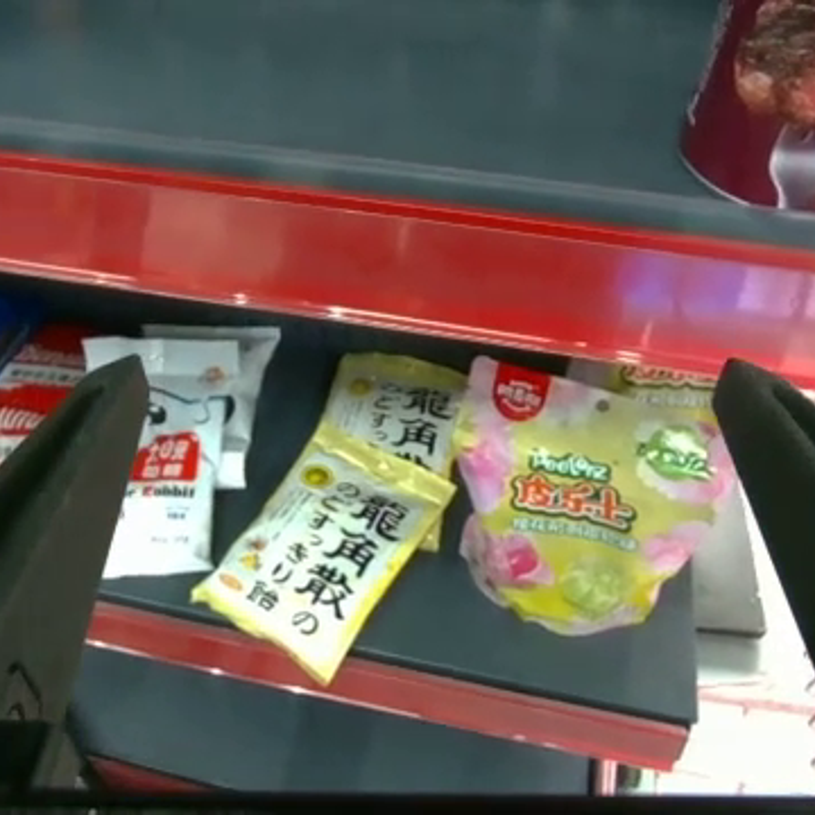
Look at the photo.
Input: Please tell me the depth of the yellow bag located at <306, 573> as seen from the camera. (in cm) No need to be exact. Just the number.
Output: 57
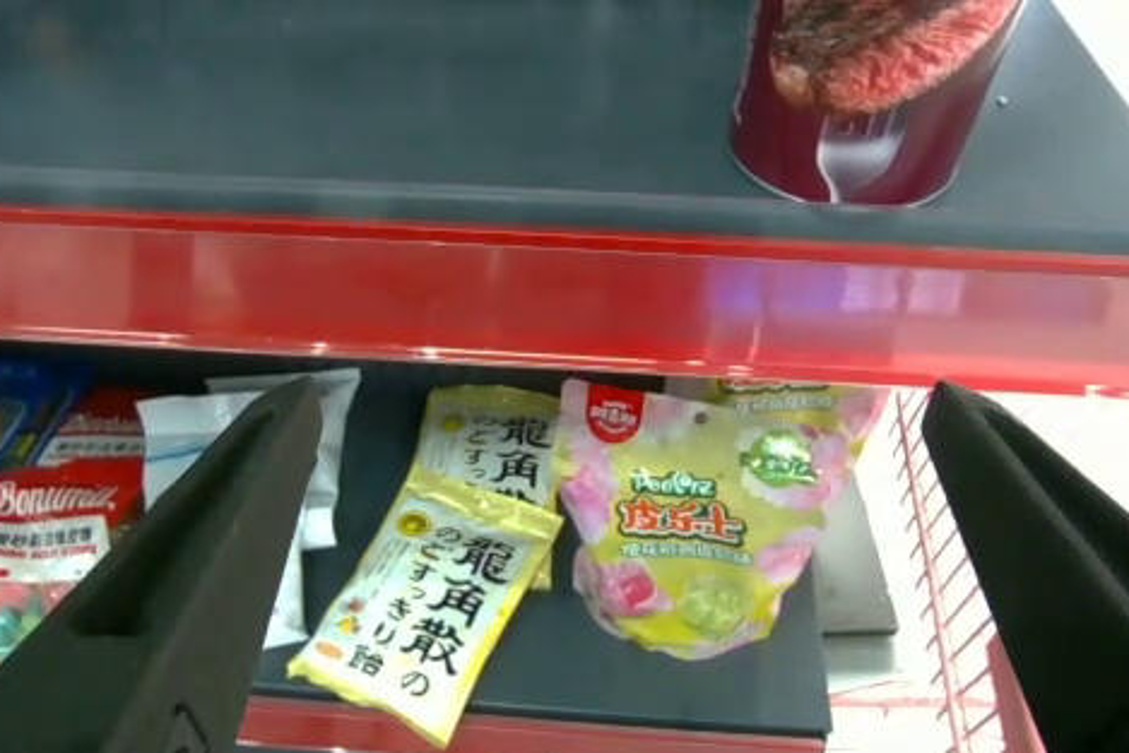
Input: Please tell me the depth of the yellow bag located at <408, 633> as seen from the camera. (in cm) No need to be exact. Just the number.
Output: 56
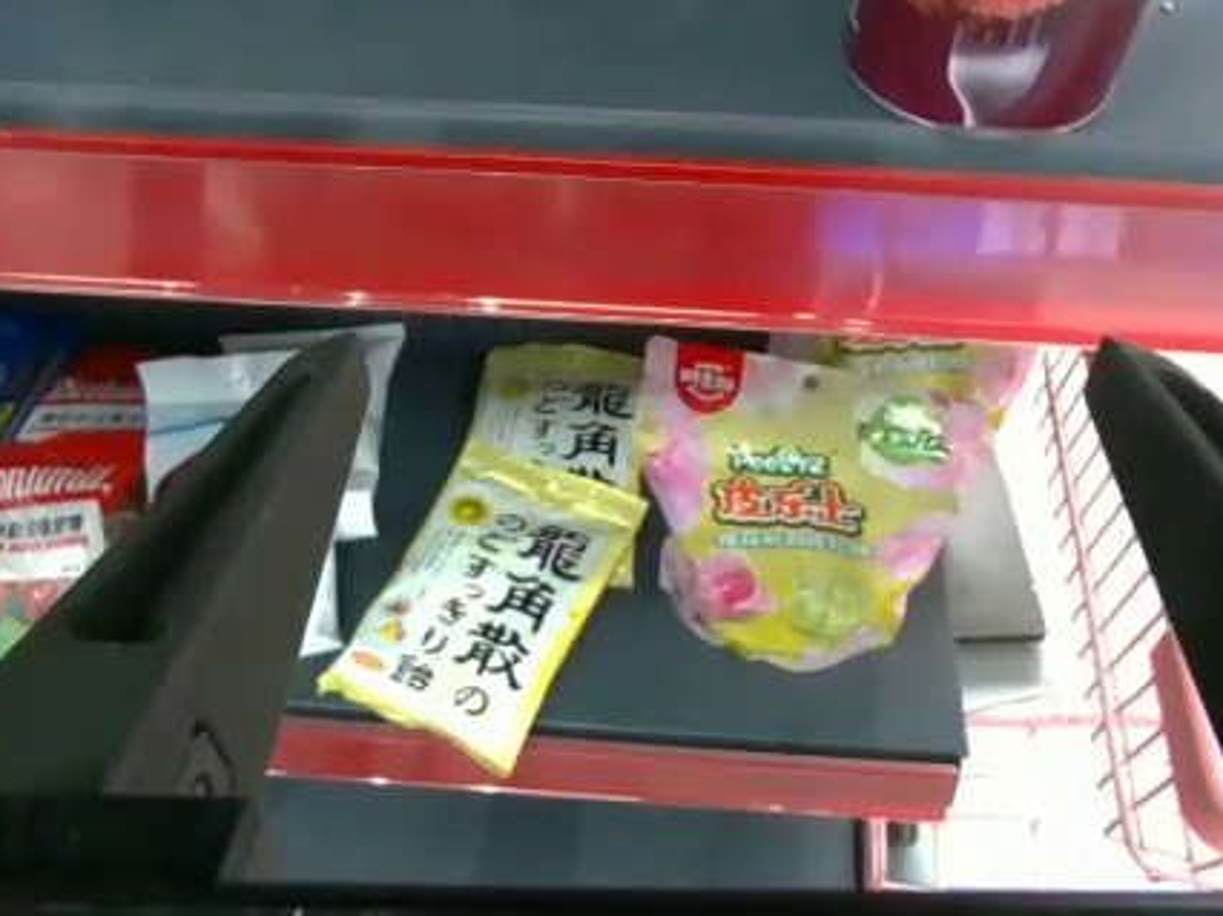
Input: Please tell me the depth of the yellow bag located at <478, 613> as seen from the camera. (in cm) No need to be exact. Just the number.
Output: 57
